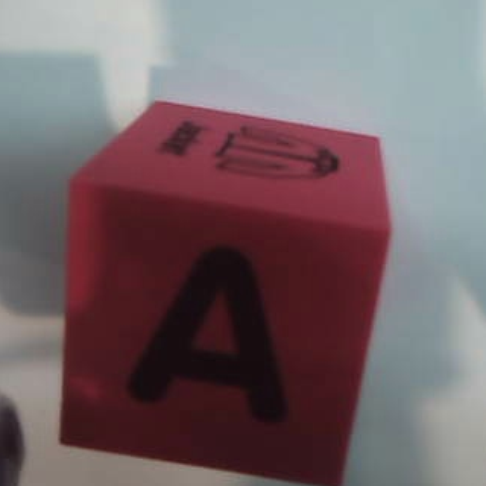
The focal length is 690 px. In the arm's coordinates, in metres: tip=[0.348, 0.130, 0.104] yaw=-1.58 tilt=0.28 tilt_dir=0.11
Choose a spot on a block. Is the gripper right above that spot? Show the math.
Block: at (227, 234)
Spot straight below the gripper: (273, 345)
Gap right in the picture ≈ -0.007 m
Gap up in the picture ≈ 0.020 m
Picture right, in the arm's axes = (cos(yaw), sin(yaw)) = (cos(-1.58), sin(-1.58)) = (-0.009, -1.000)
Picture up, in the arm's axes = (-sin(yaw), cos(yaw)) = (1.000, -0.009)
Move = gap right * picture right + gap up * picture up = -0.007 * (-0.009, -1.000) + 0.020 * (1.000, -0.009) = (0.020, 0.007) m
Goal = tip + move = (0.348, 0.130) + (0.020, 0.007) = (0.368, 0.137) m
Length of the move = sqrt(0.020^2 + 0.007^2) = 0.021 m
Lined up (within 0.02 m)? 0.021 >= 0.02, so no
